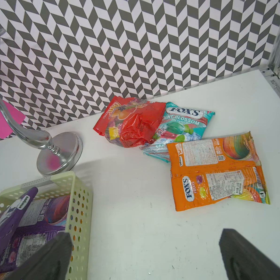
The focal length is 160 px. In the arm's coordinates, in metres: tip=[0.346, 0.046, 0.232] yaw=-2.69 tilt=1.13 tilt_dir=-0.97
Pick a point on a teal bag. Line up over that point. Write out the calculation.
Teal bag: at (183, 121)
Going straight down, the gripper lands at: (173, 258)
Offset right in the picture ≈ 0.064 m
Offset up in the picture ≈ 0.260 m
Picture right, in the arm's axes = (cos(yaw), sin(yaw)) = (cos(-2.69), sin(-2.69)) = (-0.900, -0.436)
Picture up, in the arm's axes = (-sin(yaw), cos(yaw)) = (0.436, -0.900)
Move = offset right * picture right + offset up * picture up = 0.064 * (-0.900, -0.436) + 0.260 * (0.436, -0.900) = (0.056, -0.262) m
New position = tip + move = (0.346, 0.046) + (0.056, -0.262) = (0.402, -0.216) m
Distance to move = sqrt(0.056^2 + (-0.262)^2) = 0.268 m
Already lined up (within 0.02 m)? 0.268 >= 0.02, so no
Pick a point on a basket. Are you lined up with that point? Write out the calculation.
Basket: at (80, 186)
Going straight down, the gripper lands at: (173, 258)
Offset right in the picture ≈ -0.173 m
Offset up in the picture ≈ 0.117 m
Picture right, in the arm's axes = (cos(yaw), sin(yaw)) = (cos(-2.69), sin(-2.69)) = (-0.900, -0.436)
Picture up, in the arm's axes = (-sin(yaw), cos(yaw)) = (0.436, -0.900)
Move = offset right * picture right + offset up * picture up = -0.173 * (-0.900, -0.436) + 0.117 * (0.436, -0.900) = (0.207, -0.030) m
New position = tip + move = (0.346, 0.046) + (0.207, -0.030) = (0.553, 0.016) m
Distance to move = sqrt(0.207^2 + (-0.030)^2) = 0.209 m
Lined up (within 0.02 m)? 0.209 >= 0.02, so no
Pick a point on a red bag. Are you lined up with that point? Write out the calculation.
Red bag: at (130, 123)
Going straight down, the gripper lands at: (173, 258)
Offset right in the picture ≈ -0.062 m
Offset up in the picture ≈ 0.257 m
Picture right, in the arm's axes = (cos(yaw), sin(yaw)) = (cos(-2.69), sin(-2.69)) = (-0.900, -0.436)
Picture up, in the arm's axes = (-sin(yaw), cos(yaw)) = (0.436, -0.900)
Move = offset right * picture right + offset up * picture up = -0.062 * (-0.900, -0.436) + 0.257 * (0.436, -0.900) = (0.168, -0.204) m
New position = tip + move = (0.346, 0.046) + (0.168, -0.204) = (0.514, -0.158) m
Distance to move = sqrt(0.168^2 + (-0.204)^2) = 0.264 m
Lined up (within 0.02 m)? 0.264 >= 0.02, so no
